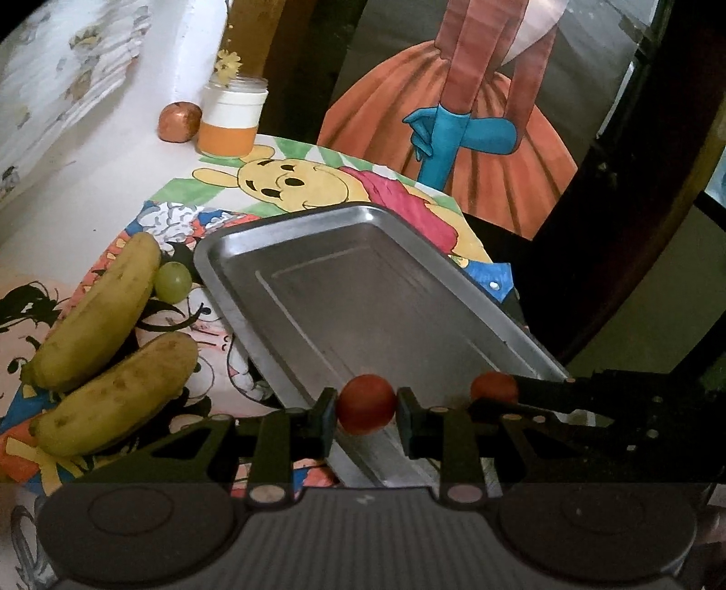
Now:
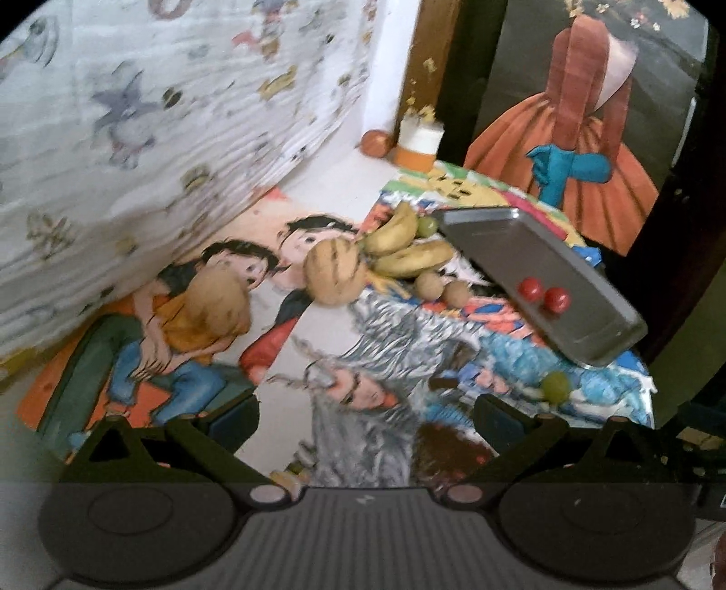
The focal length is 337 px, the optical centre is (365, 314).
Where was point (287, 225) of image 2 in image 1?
out of view
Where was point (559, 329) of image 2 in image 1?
hidden
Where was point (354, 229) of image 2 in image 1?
[56, 311]
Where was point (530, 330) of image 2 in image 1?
hidden
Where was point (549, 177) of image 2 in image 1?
[433, 147]
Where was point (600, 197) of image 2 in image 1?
[502, 172]
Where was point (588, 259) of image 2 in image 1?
[492, 287]
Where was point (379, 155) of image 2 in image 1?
[179, 140]
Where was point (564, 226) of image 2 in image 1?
[452, 220]
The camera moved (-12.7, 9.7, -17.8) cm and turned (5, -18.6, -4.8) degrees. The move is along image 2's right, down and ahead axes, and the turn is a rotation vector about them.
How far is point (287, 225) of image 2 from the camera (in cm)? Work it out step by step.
Match in image 1: out of view, so can't triangulate
Estimated depth: about 36.0 cm
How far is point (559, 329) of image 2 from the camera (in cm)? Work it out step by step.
Match in image 1: hidden, so can't triangulate
Estimated depth: about 30.8 cm
